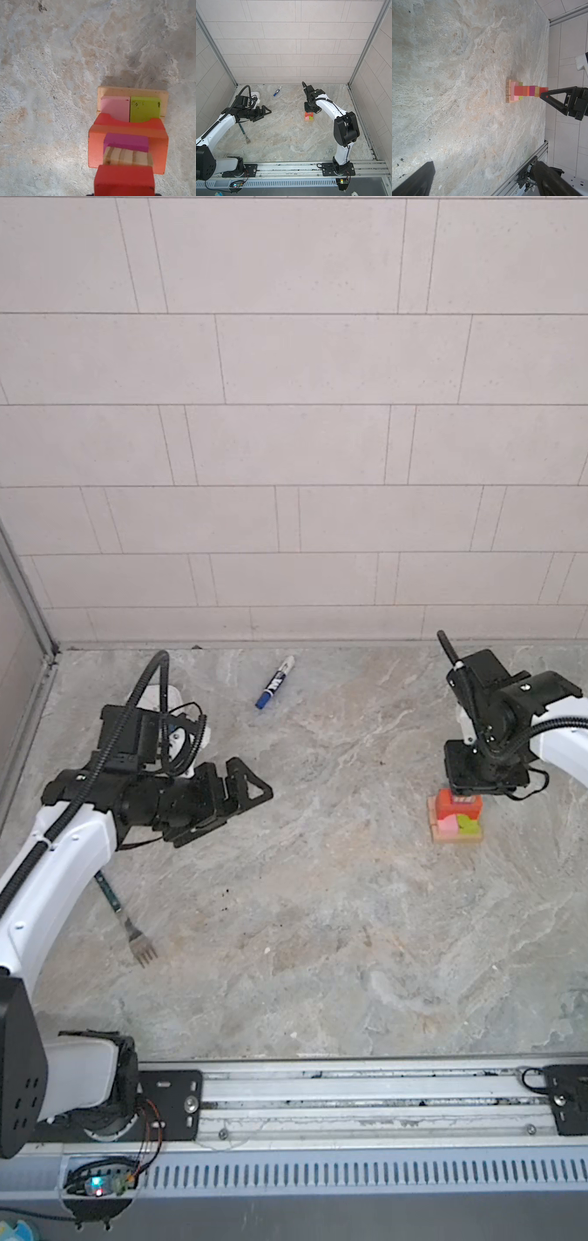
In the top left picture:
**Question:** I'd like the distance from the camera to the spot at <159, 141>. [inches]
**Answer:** 4.5

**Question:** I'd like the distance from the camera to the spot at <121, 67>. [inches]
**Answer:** 7.3

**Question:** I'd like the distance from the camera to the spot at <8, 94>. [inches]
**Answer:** 8.7

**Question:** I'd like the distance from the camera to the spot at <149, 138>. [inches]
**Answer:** 4.6

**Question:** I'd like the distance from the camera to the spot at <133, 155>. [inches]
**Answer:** 3.8

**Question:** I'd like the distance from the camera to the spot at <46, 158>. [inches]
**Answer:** 9.0

